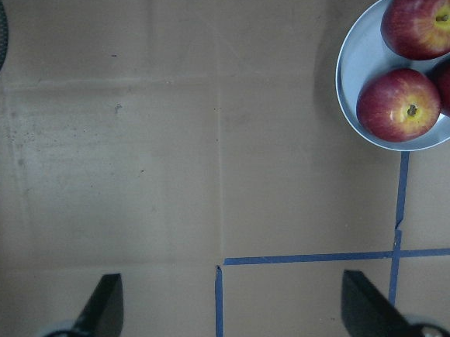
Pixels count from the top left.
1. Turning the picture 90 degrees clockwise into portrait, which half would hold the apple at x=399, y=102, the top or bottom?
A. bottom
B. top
A
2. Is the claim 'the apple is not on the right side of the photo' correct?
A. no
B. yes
A
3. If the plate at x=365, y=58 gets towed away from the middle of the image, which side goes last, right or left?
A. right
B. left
B
